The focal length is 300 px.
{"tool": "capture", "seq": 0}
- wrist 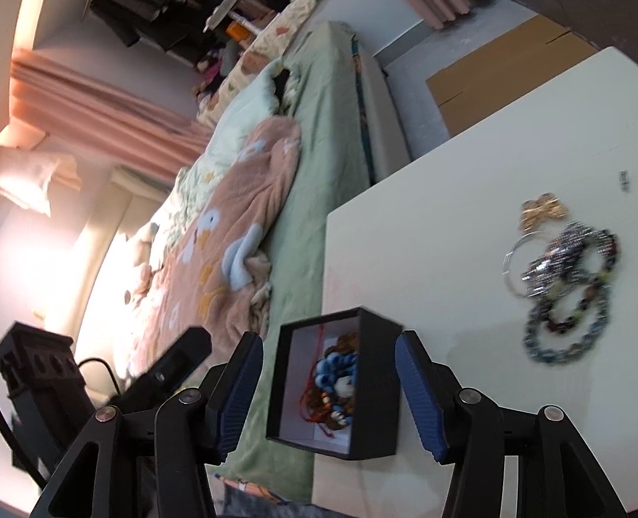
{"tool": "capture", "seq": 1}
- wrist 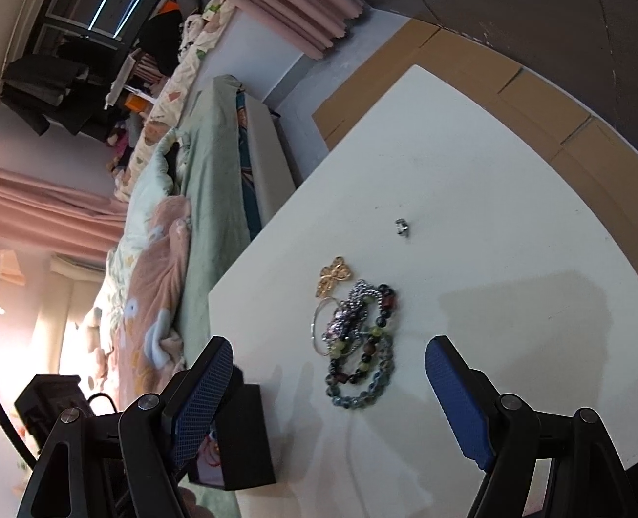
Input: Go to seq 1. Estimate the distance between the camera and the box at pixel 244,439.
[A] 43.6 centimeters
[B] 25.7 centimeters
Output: B
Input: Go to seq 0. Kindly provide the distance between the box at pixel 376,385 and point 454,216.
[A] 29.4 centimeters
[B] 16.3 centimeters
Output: B
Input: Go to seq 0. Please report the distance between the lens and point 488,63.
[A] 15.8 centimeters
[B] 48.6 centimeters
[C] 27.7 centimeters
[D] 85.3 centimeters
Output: D
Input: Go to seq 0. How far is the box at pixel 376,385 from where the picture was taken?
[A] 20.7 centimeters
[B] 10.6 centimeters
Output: A
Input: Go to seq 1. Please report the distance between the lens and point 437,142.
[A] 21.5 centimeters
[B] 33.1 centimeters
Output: A
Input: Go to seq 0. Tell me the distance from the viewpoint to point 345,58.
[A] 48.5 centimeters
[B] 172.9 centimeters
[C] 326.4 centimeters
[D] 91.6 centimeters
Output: D
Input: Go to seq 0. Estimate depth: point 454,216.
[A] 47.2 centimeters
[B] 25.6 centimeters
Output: B
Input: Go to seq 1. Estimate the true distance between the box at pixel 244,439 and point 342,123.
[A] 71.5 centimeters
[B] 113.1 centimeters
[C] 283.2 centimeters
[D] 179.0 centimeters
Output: B
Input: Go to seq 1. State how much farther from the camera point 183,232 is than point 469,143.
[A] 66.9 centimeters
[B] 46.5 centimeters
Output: B
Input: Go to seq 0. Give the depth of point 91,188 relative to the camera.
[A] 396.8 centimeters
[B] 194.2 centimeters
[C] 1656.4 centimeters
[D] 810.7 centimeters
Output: B
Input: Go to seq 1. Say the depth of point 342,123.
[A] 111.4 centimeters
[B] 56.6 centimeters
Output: A
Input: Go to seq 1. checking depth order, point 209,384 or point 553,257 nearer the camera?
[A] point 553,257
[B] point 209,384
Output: B
